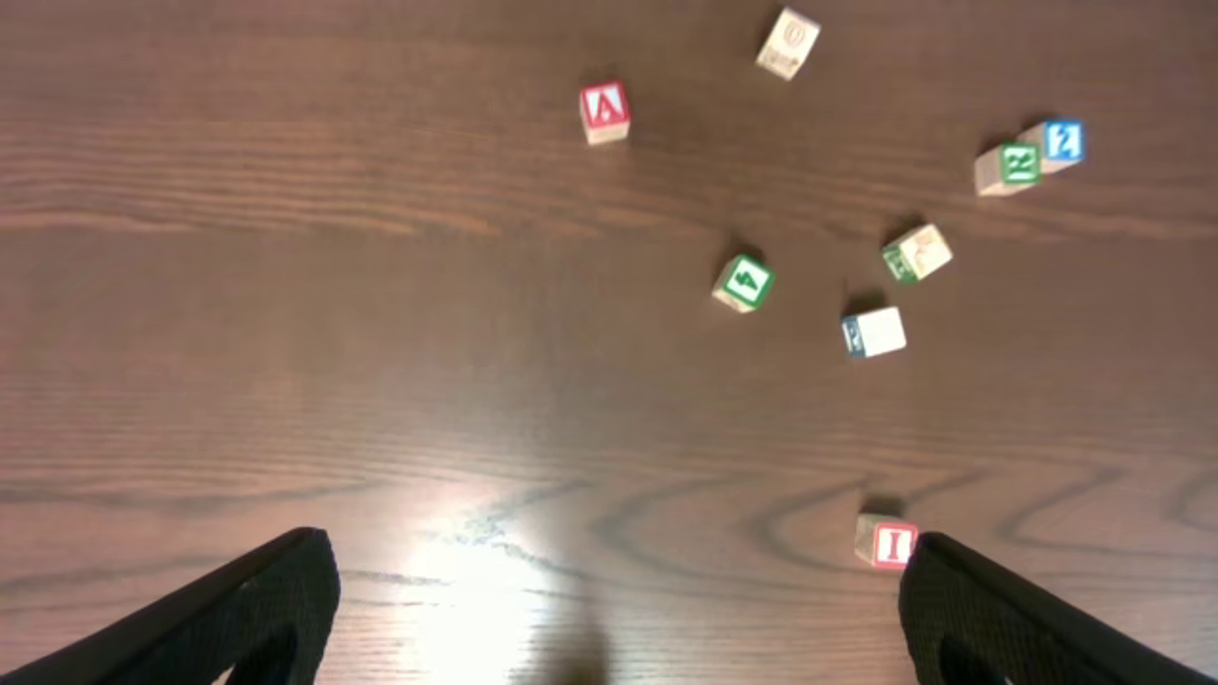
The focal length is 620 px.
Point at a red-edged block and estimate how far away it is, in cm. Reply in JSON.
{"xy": [602, 97], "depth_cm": 43.0}
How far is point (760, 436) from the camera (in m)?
0.459
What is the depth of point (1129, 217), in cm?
48.5
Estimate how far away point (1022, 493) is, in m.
0.471
